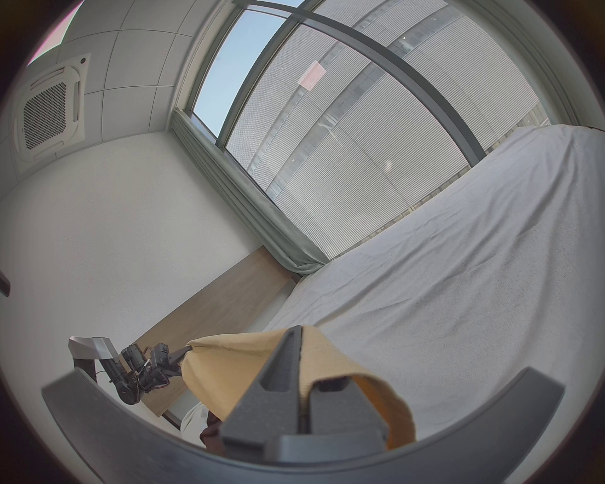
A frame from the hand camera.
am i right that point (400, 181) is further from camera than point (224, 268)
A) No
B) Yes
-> A) No
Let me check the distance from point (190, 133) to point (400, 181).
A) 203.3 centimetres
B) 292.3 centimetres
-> A) 203.3 centimetres
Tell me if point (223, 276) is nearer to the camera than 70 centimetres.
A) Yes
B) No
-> B) No
